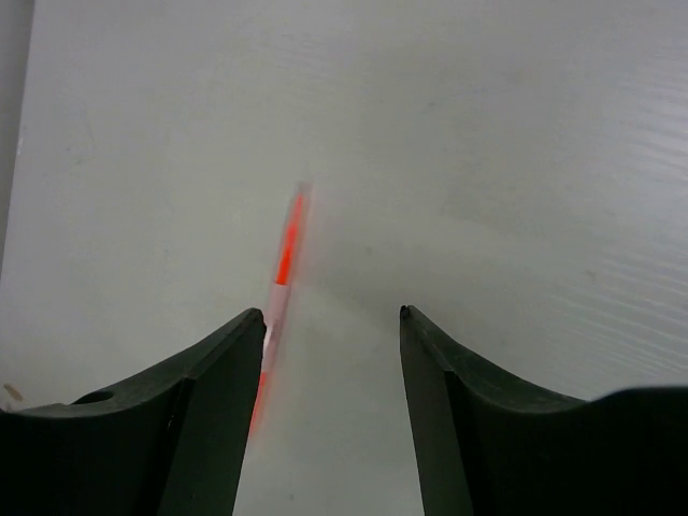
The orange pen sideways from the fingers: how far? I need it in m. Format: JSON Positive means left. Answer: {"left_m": 0.030}
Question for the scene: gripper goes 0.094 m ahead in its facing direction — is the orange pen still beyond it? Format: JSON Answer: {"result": false}
